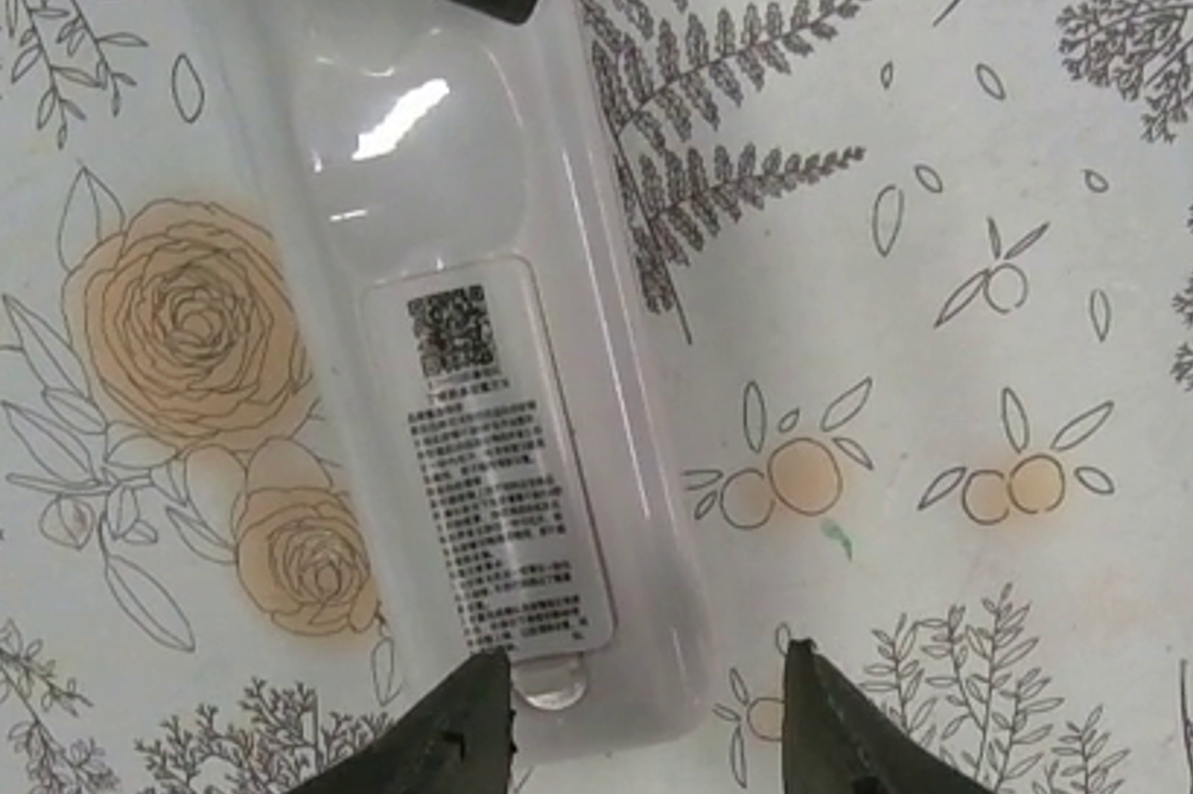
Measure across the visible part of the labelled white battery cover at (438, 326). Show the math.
Actual span ≈ 4.7 cm
Edge pixels: (310, 357), (634, 281)
Span in the image = √((634 - 310)² + (357 - 281)²) = 333 px
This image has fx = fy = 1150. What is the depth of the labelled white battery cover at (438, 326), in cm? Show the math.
Distance = focal length × actual span / span in the image = 1150 × 4.7 / 333 = 16.2 cm
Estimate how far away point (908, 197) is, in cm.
16.9
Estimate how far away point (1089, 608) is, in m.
0.19
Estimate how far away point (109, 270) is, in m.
0.18
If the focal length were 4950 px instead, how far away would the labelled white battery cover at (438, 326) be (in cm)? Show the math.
Distance = focal length × actual span / span in the image = 4950 × 4.7 / 333 = 69.9 cm
